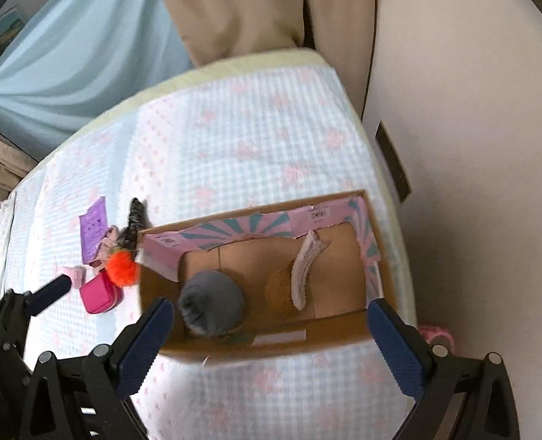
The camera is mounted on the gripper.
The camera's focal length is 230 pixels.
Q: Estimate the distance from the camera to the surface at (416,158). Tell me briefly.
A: Approximately 43.3 cm.
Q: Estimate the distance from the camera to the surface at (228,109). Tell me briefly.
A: Approximately 44.8 cm.
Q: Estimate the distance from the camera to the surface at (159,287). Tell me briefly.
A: Approximately 28.0 cm.
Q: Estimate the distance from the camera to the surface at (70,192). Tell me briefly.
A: Approximately 47.1 cm.
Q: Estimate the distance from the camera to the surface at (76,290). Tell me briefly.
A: Approximately 36.4 cm.
